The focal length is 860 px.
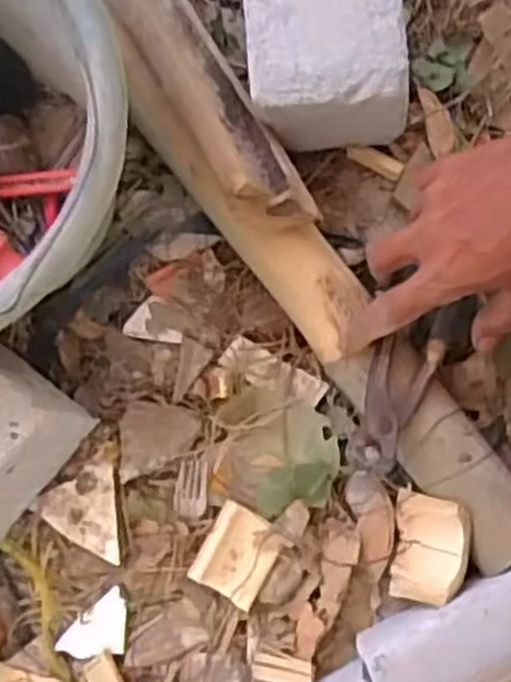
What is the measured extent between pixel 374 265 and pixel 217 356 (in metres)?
0.144

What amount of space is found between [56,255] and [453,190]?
219mm

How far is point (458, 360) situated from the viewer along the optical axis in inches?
22.53

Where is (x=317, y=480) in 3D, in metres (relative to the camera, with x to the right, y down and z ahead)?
(0.043, 0.094, 0.580)

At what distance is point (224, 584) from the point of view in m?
0.593

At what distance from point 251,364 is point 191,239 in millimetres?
97

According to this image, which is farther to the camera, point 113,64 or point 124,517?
point 124,517

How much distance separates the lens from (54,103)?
644 millimetres

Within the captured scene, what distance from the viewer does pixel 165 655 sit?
595 mm

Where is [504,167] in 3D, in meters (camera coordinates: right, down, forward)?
(0.135, -0.094, 0.450)

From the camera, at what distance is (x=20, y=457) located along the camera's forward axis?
1.775ft

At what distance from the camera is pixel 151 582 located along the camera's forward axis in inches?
23.64

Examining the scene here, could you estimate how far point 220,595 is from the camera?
0.599 meters

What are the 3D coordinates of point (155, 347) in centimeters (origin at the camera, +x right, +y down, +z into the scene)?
(-6.9, 0.5, 63.0)

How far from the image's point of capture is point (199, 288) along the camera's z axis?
2.056ft

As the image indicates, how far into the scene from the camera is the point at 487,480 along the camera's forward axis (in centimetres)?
53.4

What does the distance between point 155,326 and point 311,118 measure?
0.617 feet

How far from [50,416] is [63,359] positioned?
0.091m

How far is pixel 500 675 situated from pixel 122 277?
14.41 inches
